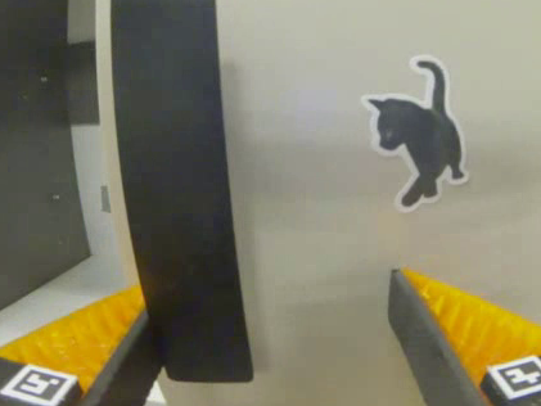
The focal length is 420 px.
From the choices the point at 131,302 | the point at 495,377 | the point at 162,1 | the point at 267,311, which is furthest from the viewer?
the point at 267,311

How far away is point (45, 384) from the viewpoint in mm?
77

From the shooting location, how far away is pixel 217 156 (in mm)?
117

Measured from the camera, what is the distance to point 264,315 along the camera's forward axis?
0.168 metres

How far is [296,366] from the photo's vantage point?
17.6 cm

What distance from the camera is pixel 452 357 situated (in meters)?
0.096

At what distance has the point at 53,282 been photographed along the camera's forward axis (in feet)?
1.419

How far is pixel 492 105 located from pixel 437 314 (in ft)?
0.298

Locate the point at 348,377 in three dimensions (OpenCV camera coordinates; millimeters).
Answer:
(35, 96, 177)

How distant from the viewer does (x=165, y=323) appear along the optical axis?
5.27 inches

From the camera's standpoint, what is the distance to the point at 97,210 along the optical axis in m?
0.489

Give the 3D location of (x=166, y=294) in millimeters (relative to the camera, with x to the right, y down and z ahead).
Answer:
(-34, 36, 131)

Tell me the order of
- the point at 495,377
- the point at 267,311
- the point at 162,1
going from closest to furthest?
the point at 495,377
the point at 162,1
the point at 267,311

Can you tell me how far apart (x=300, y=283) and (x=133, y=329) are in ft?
0.231

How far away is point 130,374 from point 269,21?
0.141 meters

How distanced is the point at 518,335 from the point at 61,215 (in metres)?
0.481

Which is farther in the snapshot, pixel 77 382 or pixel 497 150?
pixel 497 150

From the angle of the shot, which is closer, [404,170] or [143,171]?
[143,171]

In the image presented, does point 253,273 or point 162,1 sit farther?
point 253,273

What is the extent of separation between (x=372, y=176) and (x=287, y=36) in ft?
0.218

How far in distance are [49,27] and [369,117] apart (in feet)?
1.457

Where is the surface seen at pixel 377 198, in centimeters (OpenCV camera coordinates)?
(4.0, -0.1, 15.2)

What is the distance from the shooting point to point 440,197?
15.1 cm
